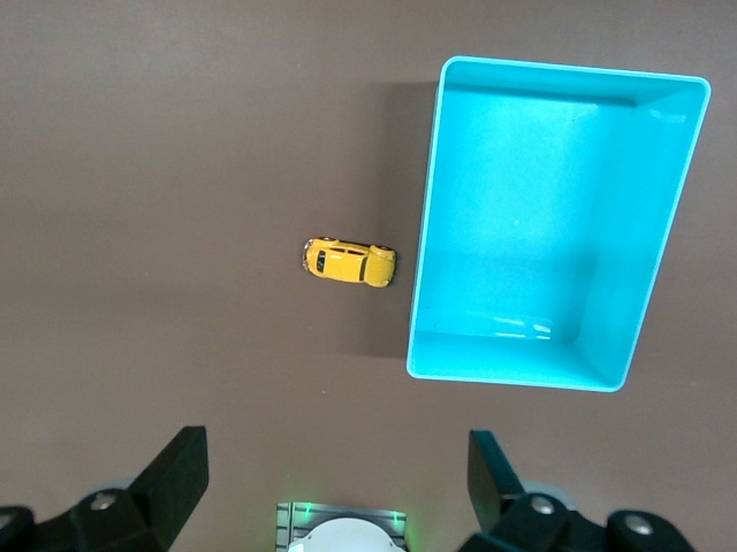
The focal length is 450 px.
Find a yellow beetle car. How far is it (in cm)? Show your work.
Pixel: (347, 261)
Edges: (304, 254), (394, 269)
Size in pixels = sqrt((394 - 304)^2 + (269 - 254)^2) = 91 px
Physical size: about 10.8 cm
Depth = focal length * physical size / size in pixels = 450 * 10.8 / 91 = 53.4 cm
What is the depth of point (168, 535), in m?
0.120
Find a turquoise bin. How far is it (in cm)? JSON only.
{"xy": [559, 166], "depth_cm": 51.1}
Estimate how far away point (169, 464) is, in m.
0.123
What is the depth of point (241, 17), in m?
0.468
